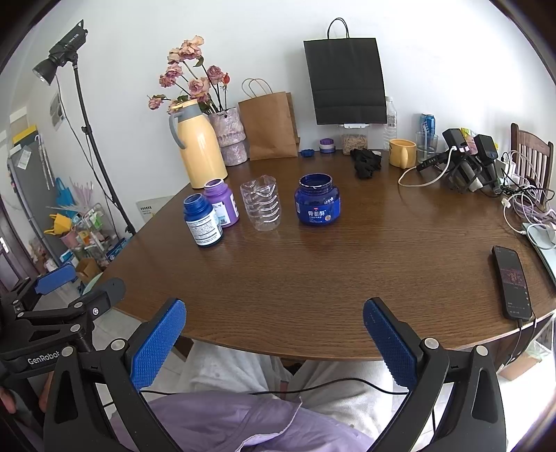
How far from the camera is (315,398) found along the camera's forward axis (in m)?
0.272

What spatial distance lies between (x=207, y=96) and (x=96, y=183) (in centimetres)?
140.6

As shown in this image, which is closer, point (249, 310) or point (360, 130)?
point (249, 310)

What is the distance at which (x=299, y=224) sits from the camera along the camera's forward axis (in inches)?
16.71

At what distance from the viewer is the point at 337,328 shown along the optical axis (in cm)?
23.6

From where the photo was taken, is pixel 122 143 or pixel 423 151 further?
pixel 122 143

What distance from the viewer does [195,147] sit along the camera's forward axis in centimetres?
61.5

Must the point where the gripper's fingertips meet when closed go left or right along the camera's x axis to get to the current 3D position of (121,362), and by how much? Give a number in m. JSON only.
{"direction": "left", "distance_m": 0.056}

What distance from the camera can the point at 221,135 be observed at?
0.748 meters

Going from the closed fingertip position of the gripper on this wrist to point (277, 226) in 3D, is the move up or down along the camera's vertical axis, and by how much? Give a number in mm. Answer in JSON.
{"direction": "up", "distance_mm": 54}

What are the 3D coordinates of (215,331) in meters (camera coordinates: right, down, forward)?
(-0.082, 0.131, 0.261)

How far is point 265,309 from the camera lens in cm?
28.0

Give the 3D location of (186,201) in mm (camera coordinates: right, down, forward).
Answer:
(-173, -66, 387)

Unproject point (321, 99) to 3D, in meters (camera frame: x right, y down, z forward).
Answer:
(0.156, -0.457, 0.607)

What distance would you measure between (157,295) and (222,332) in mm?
162

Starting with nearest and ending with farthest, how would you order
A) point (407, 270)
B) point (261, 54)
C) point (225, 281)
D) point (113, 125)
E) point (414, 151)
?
point (407, 270), point (225, 281), point (414, 151), point (261, 54), point (113, 125)

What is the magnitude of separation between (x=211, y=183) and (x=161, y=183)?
0.895 m

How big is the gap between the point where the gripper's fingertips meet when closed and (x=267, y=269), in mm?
213

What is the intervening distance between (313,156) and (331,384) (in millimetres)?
725

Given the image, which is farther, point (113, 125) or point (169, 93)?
point (113, 125)

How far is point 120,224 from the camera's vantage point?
1503mm

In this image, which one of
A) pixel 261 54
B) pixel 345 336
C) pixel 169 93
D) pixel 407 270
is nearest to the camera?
pixel 345 336

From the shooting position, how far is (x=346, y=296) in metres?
0.269

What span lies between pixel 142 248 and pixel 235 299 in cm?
33.3

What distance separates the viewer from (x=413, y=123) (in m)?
0.636

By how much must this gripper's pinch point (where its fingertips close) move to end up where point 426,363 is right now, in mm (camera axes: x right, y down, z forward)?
(53, 9, -78)

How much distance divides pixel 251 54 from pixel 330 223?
0.747 meters
